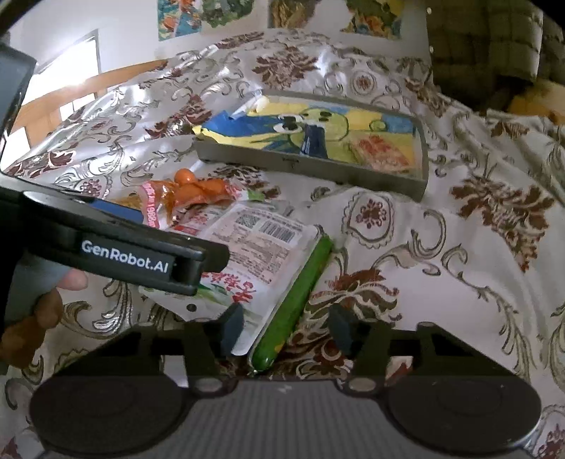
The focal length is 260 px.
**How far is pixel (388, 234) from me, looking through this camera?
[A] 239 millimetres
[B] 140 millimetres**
[A] 239 millimetres

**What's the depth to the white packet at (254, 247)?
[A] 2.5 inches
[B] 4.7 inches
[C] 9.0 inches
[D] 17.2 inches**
[C] 9.0 inches

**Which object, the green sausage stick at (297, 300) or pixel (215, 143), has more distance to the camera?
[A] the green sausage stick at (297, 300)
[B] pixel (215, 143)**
[B] pixel (215, 143)

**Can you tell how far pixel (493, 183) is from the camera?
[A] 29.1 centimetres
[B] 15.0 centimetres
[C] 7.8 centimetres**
[A] 29.1 centimetres

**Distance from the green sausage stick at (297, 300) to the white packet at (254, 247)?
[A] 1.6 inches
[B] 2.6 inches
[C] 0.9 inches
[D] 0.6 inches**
[B] 2.6 inches

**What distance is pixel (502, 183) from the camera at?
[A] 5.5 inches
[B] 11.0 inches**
[B] 11.0 inches

